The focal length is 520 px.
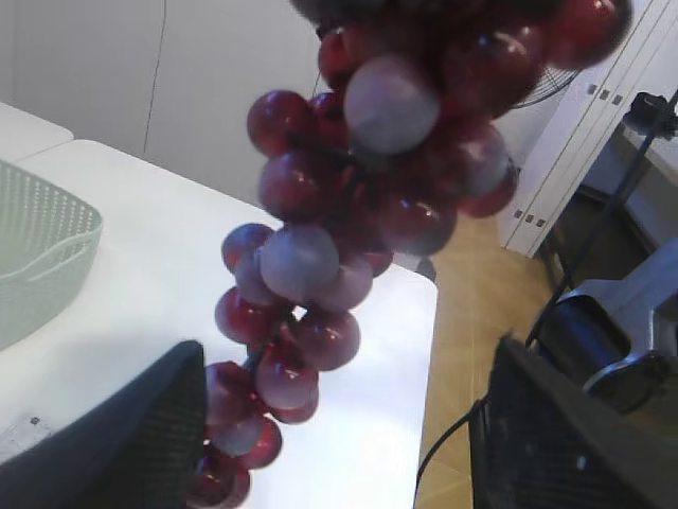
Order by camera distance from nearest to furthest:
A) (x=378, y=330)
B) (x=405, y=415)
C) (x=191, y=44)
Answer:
(x=405, y=415), (x=378, y=330), (x=191, y=44)

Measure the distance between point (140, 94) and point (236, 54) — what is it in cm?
25.7

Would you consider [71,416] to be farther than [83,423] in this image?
Yes

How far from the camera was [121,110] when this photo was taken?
4.039 ft

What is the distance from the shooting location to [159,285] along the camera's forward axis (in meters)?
0.546

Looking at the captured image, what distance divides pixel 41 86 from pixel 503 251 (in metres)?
2.242

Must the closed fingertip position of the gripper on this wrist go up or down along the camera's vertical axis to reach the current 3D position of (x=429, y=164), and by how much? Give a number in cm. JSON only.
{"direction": "up", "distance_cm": 4.8}

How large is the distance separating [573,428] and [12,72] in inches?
56.15

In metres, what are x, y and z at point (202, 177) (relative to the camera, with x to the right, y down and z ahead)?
(-0.343, -0.149, 1.309)

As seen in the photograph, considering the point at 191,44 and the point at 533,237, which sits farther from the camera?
the point at 533,237

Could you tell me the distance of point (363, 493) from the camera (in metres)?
0.424

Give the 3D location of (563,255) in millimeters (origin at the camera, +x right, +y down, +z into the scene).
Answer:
(1130, 91, 2655)

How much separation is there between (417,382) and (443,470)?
84.5 cm

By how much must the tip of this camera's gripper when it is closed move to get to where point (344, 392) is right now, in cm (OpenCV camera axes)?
(0.3, 11.9, 38.6)

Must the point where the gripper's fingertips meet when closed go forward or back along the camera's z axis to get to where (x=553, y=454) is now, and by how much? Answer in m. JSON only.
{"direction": "back", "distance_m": 0.031}

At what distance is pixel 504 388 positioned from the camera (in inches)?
4.34

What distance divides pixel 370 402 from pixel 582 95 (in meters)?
2.384

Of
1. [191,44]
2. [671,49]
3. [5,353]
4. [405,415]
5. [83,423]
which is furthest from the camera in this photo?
[671,49]

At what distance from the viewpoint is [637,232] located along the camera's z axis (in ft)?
7.852

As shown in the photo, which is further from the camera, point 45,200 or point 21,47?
point 21,47

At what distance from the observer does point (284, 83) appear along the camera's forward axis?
3.759 feet

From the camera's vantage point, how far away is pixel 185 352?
10.9cm

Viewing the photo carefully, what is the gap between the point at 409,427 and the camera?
49.7 cm

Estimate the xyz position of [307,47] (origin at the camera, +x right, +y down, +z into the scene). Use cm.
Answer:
(-6.7, -39.7, 109.7)

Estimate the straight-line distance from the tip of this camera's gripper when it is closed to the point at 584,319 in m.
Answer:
0.375

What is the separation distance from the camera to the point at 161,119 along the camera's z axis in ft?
4.050

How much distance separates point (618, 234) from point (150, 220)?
2.417 m
